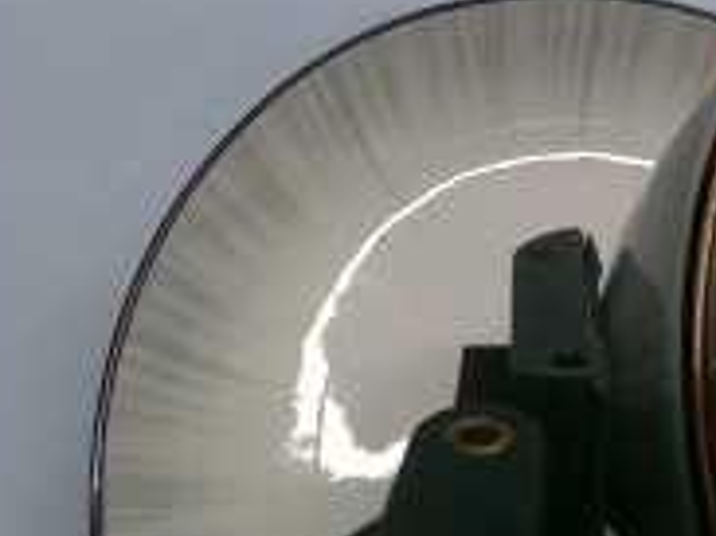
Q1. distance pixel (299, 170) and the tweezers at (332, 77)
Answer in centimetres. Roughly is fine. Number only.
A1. Not in frame

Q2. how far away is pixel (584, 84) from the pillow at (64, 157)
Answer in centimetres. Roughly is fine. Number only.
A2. Not visible

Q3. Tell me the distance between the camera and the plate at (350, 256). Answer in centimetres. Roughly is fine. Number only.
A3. 17

